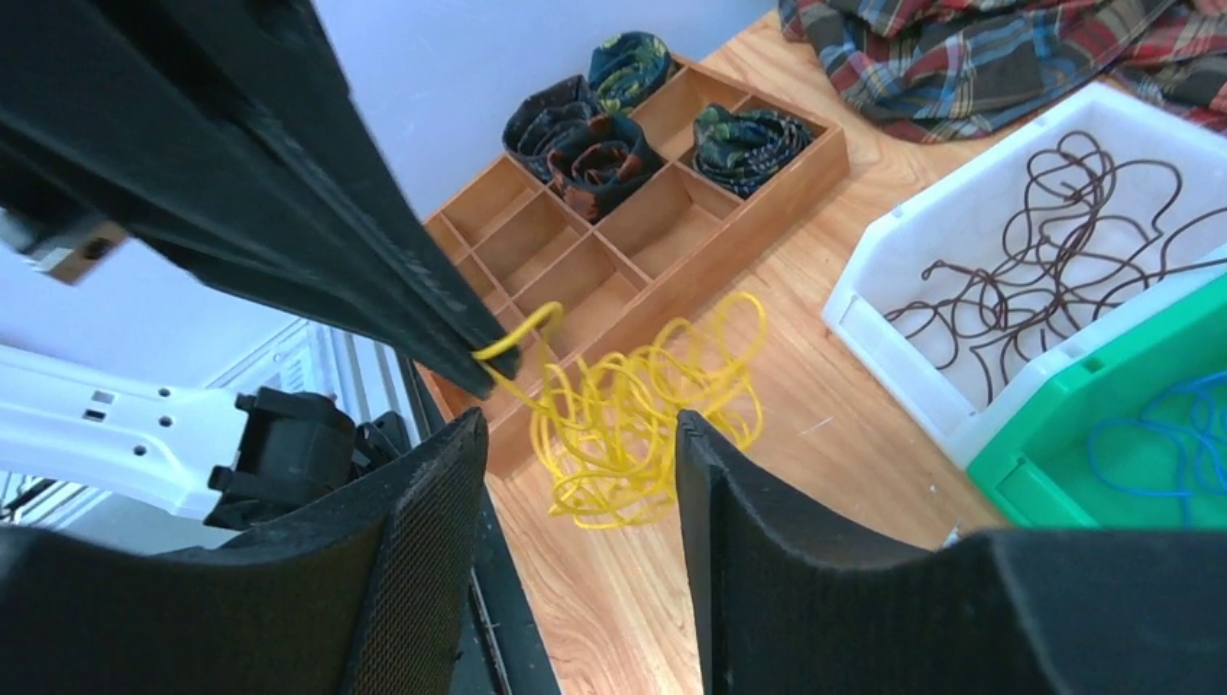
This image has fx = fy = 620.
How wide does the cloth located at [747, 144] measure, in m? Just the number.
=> 0.074
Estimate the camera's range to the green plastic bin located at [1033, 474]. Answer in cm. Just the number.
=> 27.5
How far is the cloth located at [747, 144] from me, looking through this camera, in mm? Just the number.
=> 446
